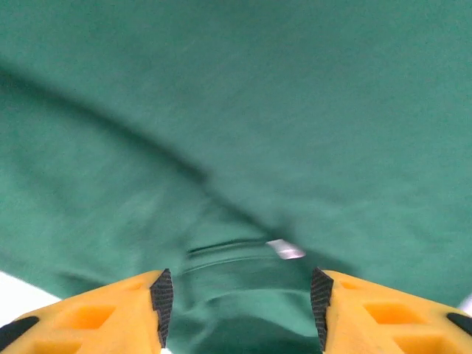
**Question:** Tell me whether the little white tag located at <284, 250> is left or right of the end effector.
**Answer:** Right

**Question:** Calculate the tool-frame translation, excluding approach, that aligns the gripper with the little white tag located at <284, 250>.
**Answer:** Right by 30 mm, down by 58 mm

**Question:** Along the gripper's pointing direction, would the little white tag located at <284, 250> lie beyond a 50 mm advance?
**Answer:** Yes

